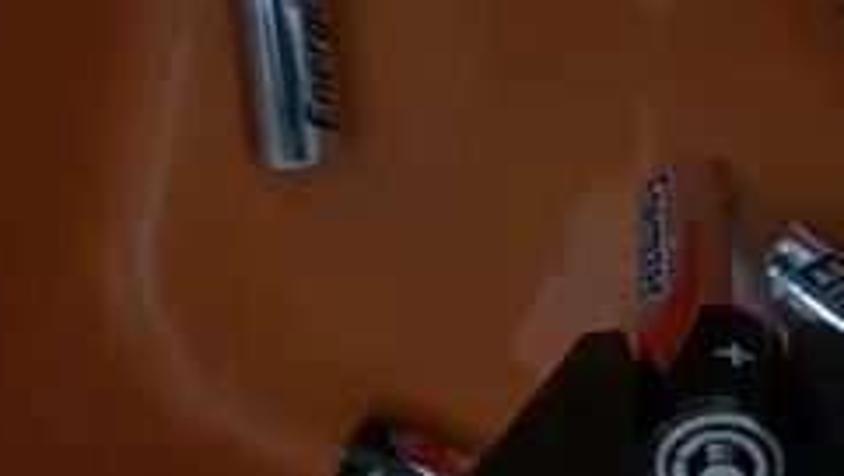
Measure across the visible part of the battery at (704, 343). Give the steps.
Real size ≈ 1.2 cm
Edges: (639, 350), (775, 337)
Size in the image = √((775 - 639)² + (350 - 337)²) = 137 px
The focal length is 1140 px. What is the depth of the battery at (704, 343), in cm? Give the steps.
Distance = focal length · real size / size in the image = 1140 · 1.2 / 137 = 10.0 cm
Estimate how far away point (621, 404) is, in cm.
8.7
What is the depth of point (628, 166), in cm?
15.8
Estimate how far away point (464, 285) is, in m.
0.168
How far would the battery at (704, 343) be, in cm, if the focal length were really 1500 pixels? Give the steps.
Distance = focal length · real size / size in the image = 1500 · 1.2 / 137 = 13.1 cm
